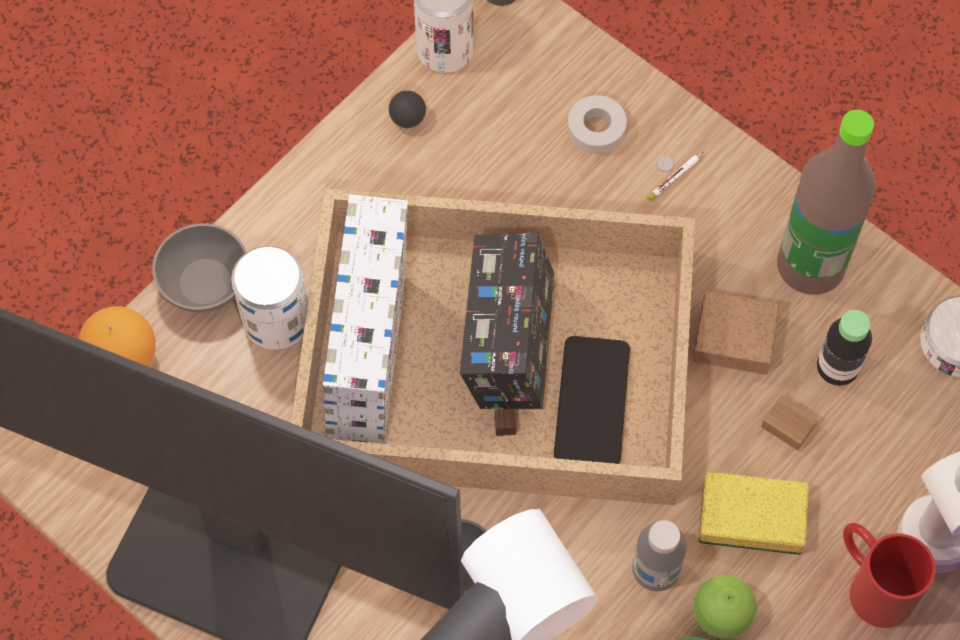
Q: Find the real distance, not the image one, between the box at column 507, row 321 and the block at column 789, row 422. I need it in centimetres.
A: 32
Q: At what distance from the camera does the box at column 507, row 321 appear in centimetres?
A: 201
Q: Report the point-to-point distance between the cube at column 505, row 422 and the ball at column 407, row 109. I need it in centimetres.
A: 39
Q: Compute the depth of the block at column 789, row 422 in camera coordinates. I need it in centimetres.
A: 206
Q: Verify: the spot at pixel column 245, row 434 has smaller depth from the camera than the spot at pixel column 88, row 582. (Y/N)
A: Y
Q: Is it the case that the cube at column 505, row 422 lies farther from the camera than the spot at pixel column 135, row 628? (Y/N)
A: N
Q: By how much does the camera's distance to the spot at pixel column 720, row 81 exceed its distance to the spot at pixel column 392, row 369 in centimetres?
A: 98
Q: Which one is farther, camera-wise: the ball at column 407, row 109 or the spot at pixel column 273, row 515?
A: ball at column 407, row 109
